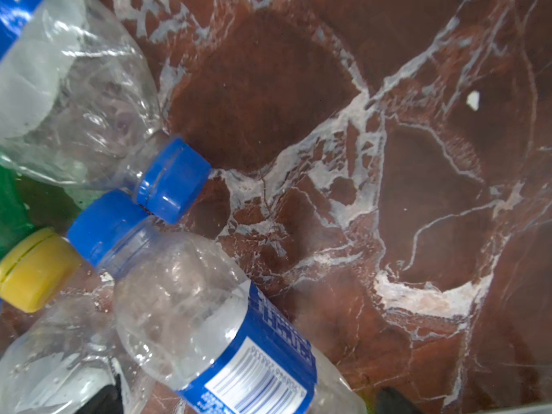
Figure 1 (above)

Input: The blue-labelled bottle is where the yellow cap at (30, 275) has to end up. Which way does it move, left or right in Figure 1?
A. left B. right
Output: B. right
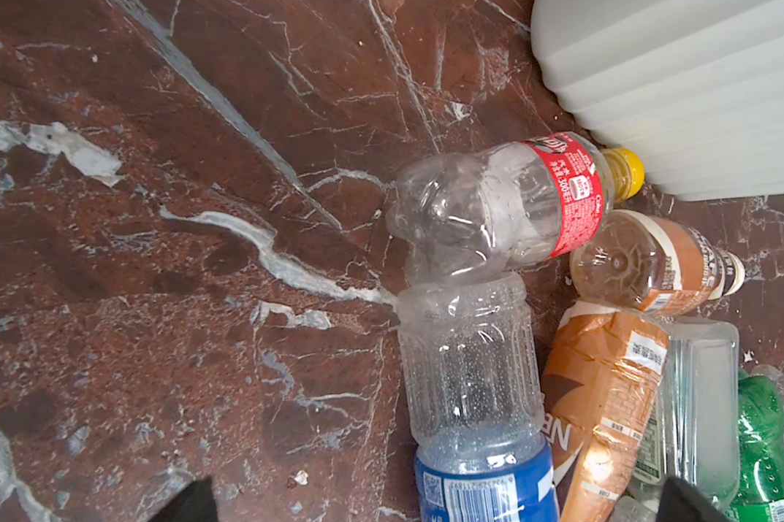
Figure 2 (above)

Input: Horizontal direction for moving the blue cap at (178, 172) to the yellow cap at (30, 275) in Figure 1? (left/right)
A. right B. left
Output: B. left
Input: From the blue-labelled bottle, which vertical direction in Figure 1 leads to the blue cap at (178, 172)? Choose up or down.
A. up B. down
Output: A. up
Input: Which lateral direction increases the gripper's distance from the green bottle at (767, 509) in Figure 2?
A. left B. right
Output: A. left
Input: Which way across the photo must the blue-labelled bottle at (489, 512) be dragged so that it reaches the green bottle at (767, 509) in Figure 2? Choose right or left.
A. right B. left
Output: A. right
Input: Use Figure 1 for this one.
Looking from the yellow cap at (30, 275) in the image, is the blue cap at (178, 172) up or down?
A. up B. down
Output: A. up
